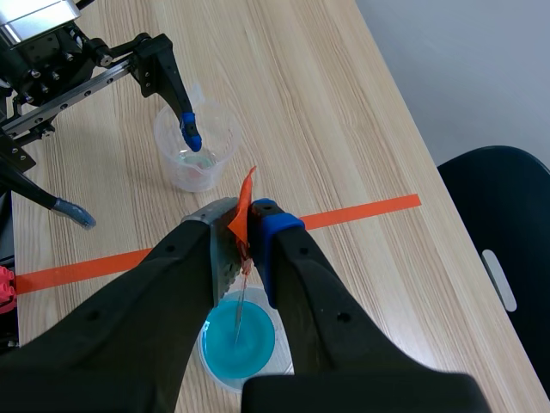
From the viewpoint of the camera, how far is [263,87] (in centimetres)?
53.6

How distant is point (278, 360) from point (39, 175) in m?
0.35

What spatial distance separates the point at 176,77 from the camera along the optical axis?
0.26 m

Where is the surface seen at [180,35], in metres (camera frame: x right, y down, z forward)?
(-0.157, -0.267, 0.529)

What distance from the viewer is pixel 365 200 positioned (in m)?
0.51

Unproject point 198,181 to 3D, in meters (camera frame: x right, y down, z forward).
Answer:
(-0.096, -0.027, 0.395)

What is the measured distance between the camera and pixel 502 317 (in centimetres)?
50.4

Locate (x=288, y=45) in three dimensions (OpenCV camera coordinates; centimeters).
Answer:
(1.4, -27.8, 58.4)

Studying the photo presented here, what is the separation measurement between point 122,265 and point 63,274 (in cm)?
6.0

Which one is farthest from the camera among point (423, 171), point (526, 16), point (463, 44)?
point (463, 44)

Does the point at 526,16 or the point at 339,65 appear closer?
the point at 339,65

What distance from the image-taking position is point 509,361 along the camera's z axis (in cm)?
48.1

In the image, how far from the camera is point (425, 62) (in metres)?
0.92

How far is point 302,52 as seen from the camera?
58.6cm

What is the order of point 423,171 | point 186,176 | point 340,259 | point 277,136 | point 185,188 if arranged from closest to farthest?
point 186,176 < point 185,188 < point 340,259 < point 277,136 < point 423,171

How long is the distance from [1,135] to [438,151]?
120.1 cm

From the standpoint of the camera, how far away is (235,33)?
0.56 meters

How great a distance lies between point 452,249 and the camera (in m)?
0.52

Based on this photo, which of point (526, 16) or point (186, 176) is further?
point (526, 16)

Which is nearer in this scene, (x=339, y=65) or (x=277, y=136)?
(x=277, y=136)

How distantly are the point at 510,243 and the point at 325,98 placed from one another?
1.311ft

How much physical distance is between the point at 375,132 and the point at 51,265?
495 mm

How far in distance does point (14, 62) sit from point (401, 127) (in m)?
0.54
